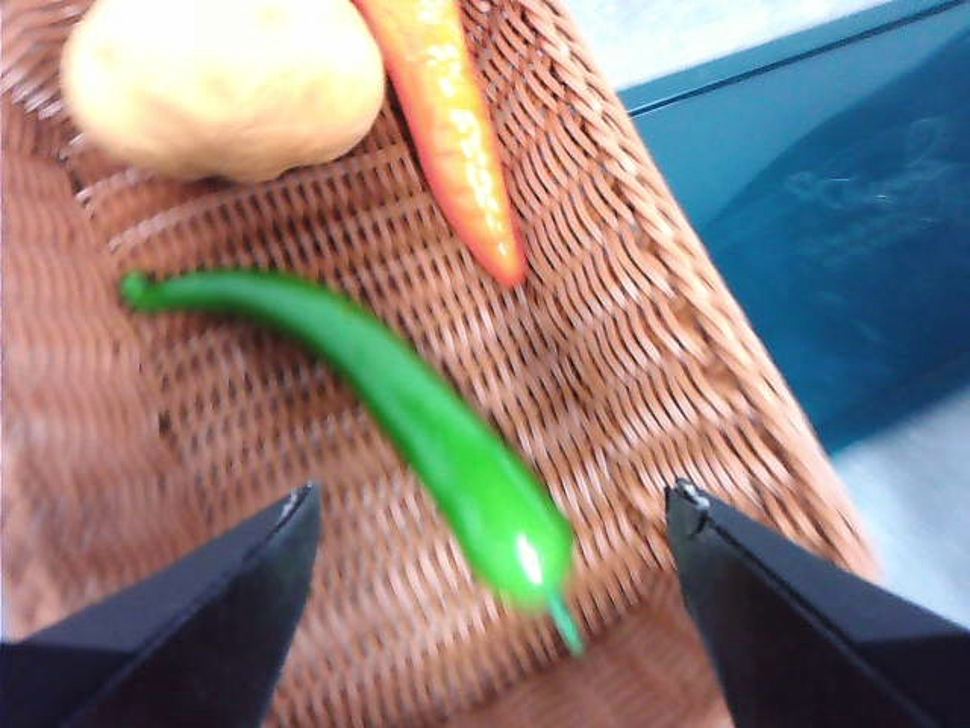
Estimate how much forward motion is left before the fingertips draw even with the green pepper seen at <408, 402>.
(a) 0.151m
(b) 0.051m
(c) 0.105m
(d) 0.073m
d
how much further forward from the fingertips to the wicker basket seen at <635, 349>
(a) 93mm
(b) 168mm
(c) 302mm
a
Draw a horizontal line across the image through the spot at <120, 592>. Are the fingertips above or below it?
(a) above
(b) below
a
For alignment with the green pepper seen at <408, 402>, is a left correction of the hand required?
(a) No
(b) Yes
b
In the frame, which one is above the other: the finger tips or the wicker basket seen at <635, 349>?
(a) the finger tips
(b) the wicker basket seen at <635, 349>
b
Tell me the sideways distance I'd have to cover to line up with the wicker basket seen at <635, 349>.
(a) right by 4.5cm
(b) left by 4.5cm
a
